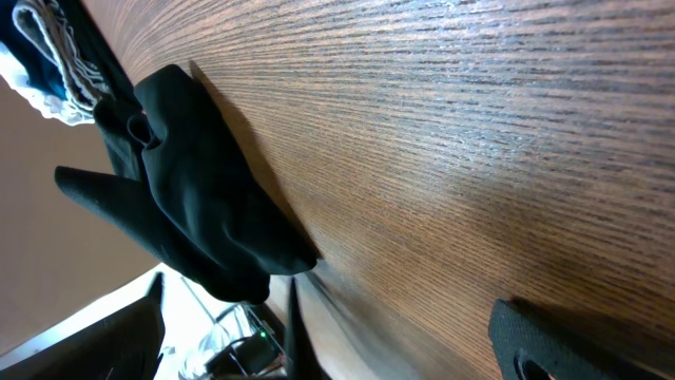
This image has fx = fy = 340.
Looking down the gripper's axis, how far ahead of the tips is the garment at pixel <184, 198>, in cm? 10.8 centimetres
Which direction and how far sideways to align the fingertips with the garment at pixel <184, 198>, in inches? Left 3.5 inches
